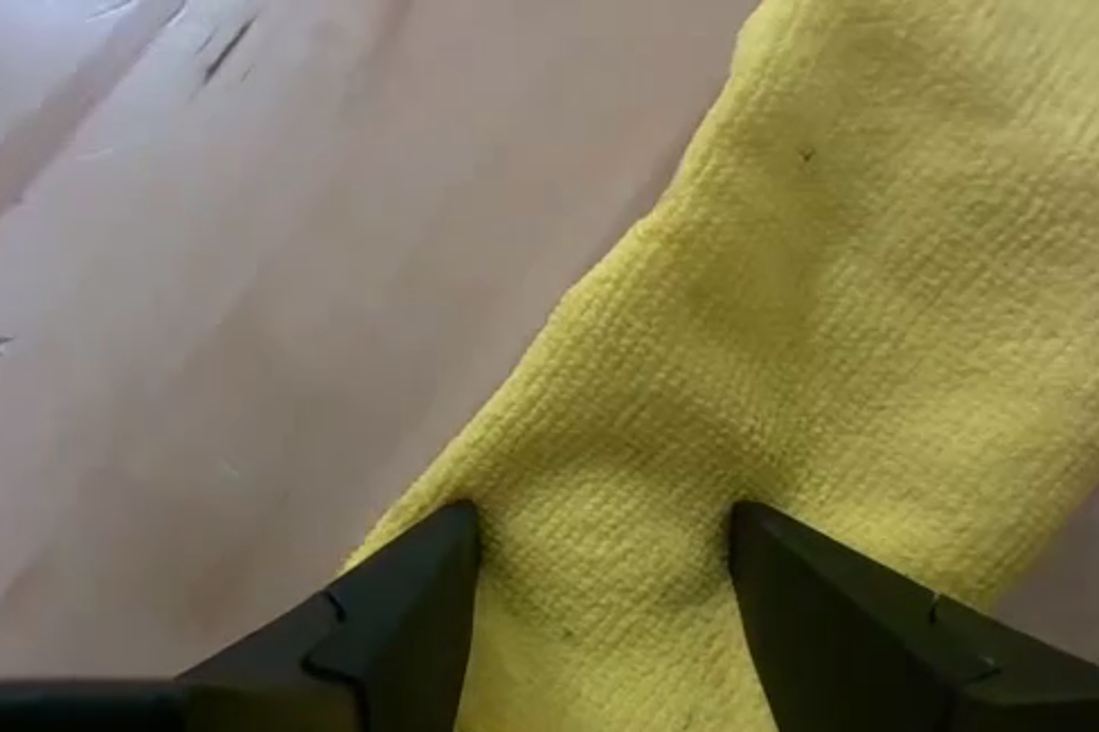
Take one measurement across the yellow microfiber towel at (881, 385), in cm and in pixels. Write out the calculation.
Actual size ≈ 7.2 cm
Edge pixels: (665, 197), (1050, 533)
Size in pixels = √((1050 - 665)² + (533 - 197)²) = 511 px
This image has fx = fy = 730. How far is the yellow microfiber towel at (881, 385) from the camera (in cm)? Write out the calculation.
Distance = focal length × actual size / size in pixels = 730 × 7.2 / 511 = 10.3 cm
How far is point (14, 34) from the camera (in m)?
0.127
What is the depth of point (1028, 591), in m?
0.108
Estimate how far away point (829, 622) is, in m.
0.077
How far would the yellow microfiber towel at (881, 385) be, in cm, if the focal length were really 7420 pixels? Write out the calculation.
Distance = focal length × actual size / size in pixels = 7420 × 7.2 / 511 = 104.5 cm
